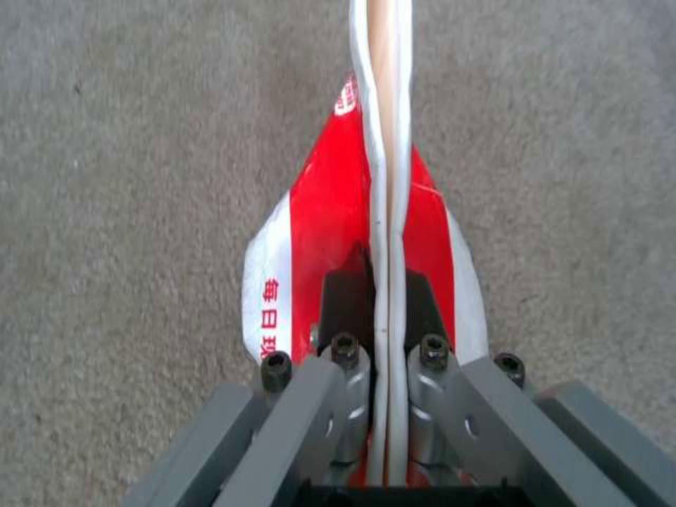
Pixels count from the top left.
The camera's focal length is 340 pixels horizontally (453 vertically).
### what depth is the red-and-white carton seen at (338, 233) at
Maybe 0.136 m.

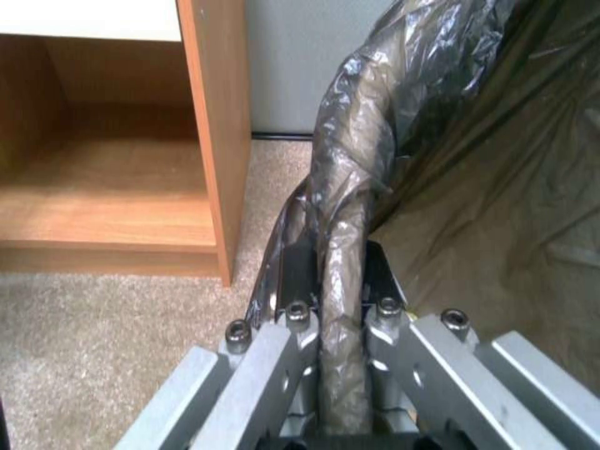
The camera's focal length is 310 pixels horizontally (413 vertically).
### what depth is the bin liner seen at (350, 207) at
Maybe 0.115 m.

